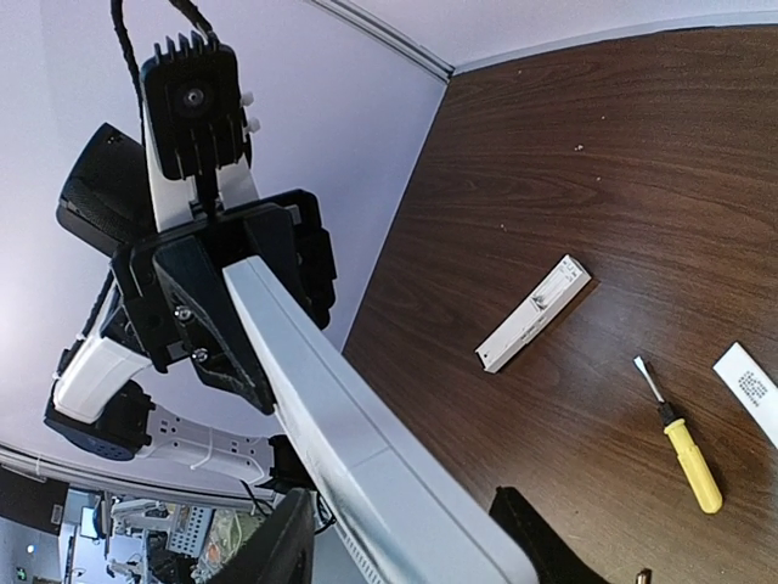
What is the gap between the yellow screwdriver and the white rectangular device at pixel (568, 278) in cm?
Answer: 11.6
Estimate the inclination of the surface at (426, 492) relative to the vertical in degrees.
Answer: 38
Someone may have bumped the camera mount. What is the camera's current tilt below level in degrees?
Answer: 32
